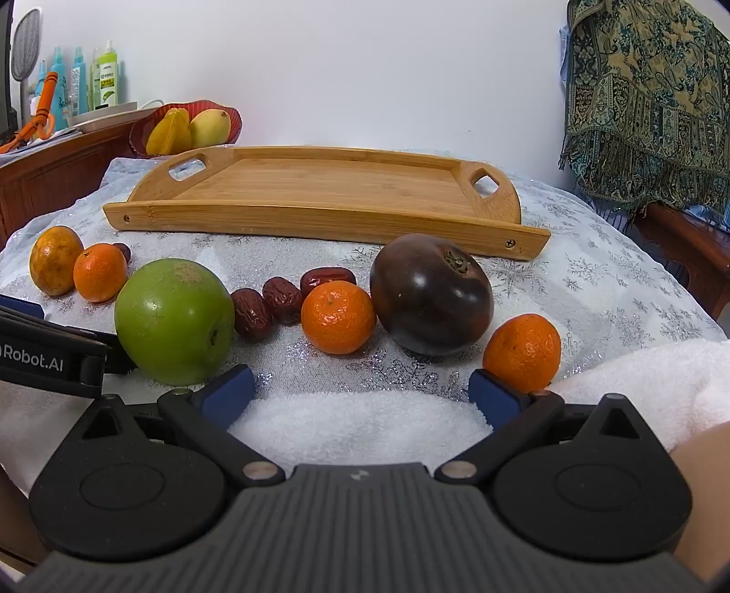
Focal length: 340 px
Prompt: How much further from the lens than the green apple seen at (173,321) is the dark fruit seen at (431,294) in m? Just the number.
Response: 0.025

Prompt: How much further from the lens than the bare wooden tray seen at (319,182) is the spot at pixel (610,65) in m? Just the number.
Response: 0.093

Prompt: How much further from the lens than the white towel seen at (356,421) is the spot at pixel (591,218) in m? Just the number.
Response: 0.295

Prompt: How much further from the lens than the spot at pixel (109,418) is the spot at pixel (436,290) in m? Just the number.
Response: 0.076

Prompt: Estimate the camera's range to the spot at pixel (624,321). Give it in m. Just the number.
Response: 0.193

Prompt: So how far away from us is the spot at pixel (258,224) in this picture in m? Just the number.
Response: 0.245

